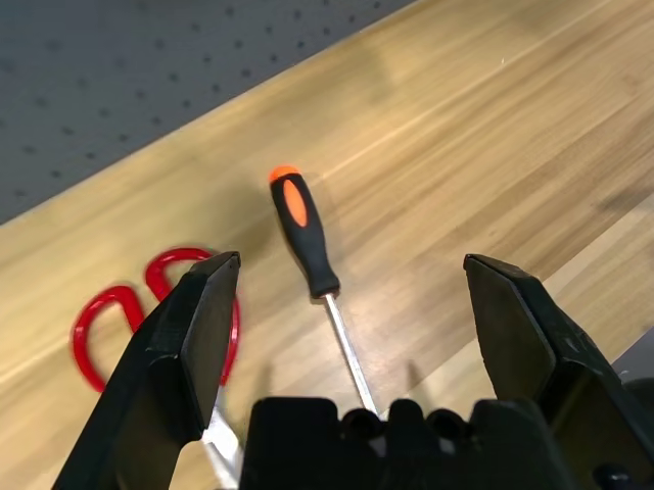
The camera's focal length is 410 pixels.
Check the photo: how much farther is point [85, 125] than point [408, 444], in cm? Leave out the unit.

18.0

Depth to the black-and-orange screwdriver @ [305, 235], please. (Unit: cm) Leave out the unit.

23.1

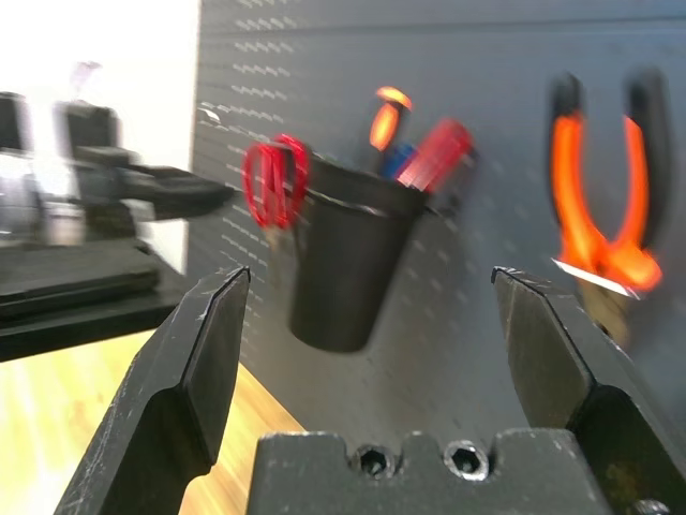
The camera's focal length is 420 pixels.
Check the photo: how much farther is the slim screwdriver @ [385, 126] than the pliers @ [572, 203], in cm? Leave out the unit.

6.7

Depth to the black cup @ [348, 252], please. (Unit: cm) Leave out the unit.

26.7

